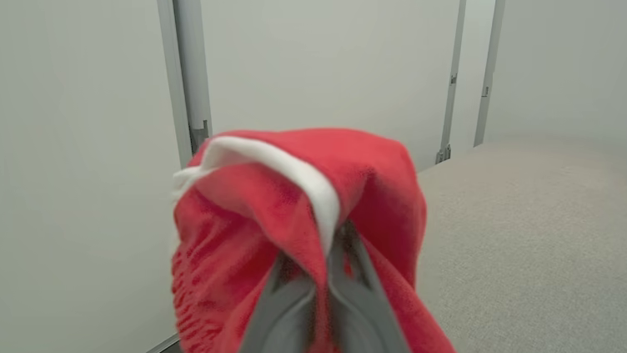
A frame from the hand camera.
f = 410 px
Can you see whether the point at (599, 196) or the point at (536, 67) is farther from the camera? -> The point at (536, 67)
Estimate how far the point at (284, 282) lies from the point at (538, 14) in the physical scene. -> 59.5 in
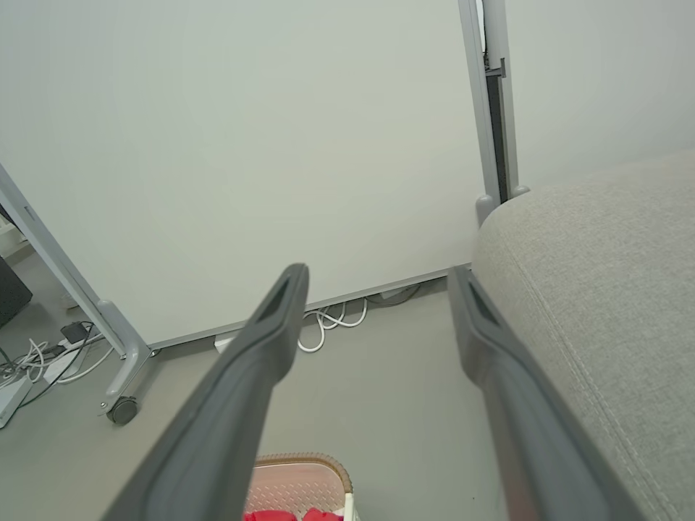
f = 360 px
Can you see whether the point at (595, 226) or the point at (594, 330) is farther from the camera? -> The point at (595, 226)
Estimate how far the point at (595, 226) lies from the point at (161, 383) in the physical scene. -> 40.5 in
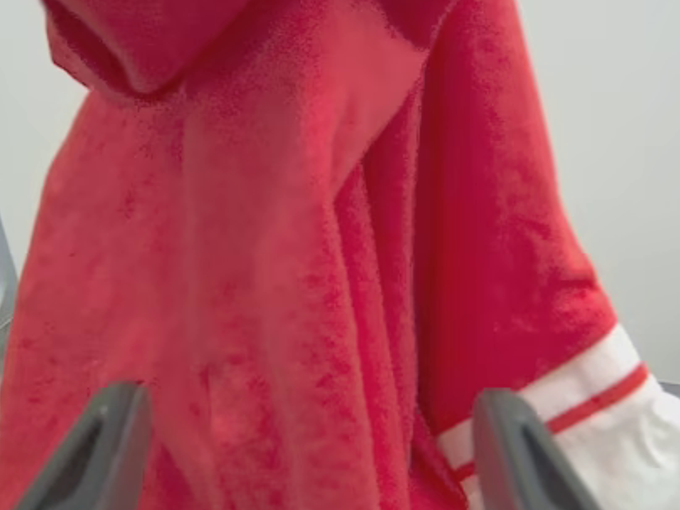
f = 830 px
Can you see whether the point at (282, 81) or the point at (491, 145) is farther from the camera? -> The point at (491, 145)
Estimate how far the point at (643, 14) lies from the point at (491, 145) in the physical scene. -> 23.6 in
